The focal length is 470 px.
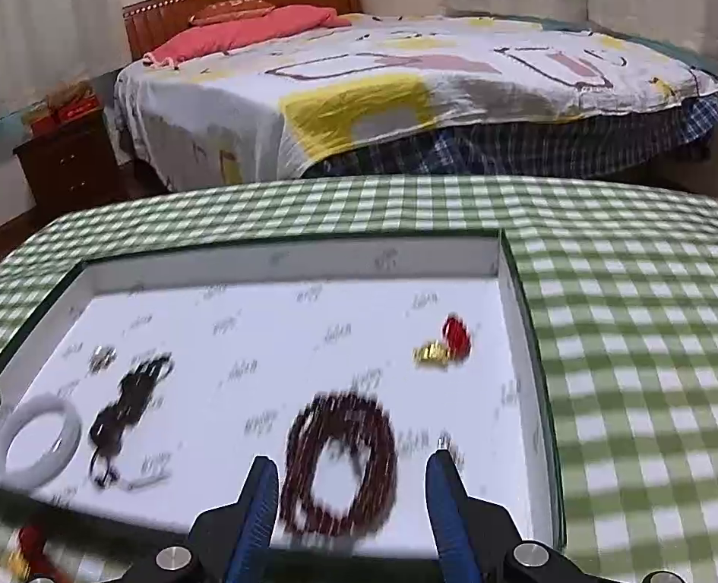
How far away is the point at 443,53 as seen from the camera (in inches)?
33.05

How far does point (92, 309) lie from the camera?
1.127 ft

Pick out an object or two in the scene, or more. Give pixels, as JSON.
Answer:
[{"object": "dark red bead bracelet", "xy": [343, 471]}]

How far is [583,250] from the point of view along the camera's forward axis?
335mm

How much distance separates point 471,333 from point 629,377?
96 mm

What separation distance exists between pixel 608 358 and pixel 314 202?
0.34 m

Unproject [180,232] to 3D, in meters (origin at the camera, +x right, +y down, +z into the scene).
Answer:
(-0.190, -0.067, 0.474)

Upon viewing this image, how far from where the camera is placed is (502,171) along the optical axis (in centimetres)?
75.2

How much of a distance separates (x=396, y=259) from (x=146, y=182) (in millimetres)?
2182

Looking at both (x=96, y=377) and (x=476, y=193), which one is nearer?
(x=96, y=377)

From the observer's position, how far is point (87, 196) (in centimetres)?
196.3

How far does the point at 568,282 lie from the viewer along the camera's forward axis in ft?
0.99

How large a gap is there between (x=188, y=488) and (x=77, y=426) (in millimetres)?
95

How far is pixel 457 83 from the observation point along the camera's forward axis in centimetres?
64.5

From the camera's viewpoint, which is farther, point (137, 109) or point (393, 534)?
point (137, 109)

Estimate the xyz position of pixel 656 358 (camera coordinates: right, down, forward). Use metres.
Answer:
(0.176, 0.034, 0.233)

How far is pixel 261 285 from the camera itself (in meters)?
0.33
